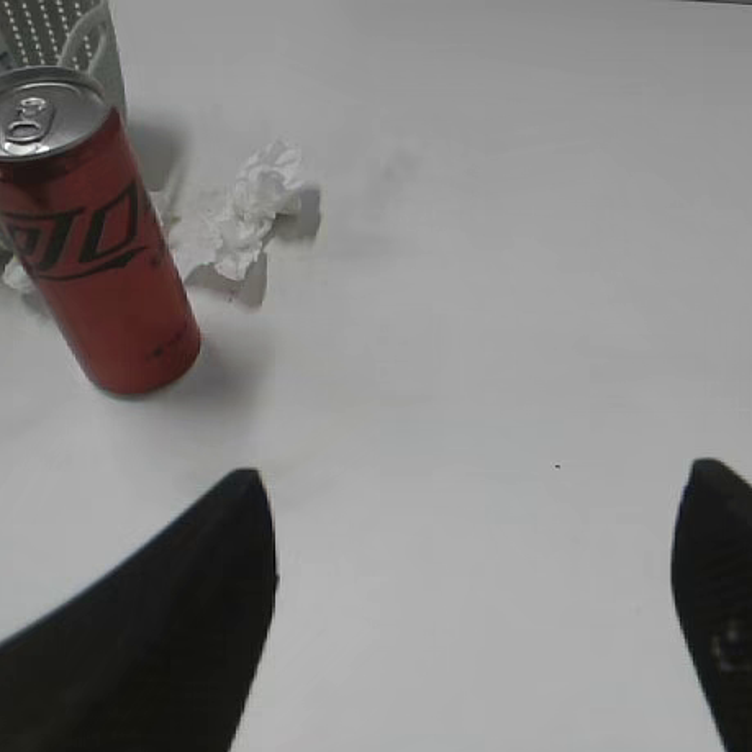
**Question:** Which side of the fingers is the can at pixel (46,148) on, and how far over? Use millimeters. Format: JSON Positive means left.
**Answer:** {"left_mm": 142}

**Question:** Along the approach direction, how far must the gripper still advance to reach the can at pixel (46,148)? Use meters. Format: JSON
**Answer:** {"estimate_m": 0.182}

